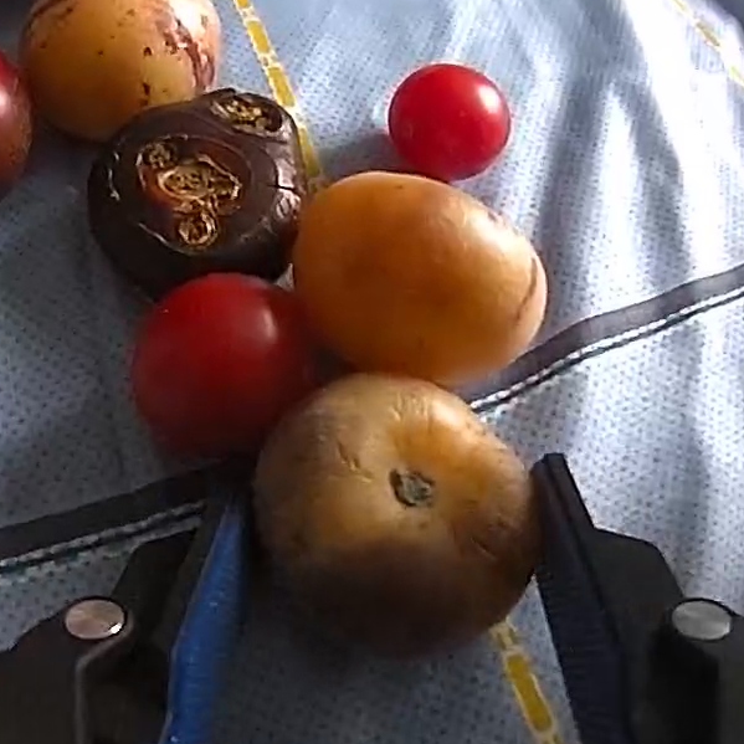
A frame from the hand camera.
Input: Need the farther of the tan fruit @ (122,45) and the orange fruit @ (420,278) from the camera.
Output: The tan fruit is further away.
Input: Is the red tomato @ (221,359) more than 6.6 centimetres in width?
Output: no
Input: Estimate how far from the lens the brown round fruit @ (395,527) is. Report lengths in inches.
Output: Around 4.0 inches.
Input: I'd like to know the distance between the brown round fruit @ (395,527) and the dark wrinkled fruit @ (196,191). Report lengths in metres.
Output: It comes to 0.071 metres.
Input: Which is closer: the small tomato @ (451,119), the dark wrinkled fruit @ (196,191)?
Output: The dark wrinkled fruit is closer to the camera.
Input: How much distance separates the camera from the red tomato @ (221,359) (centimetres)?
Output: About 11.3 centimetres from the camera.
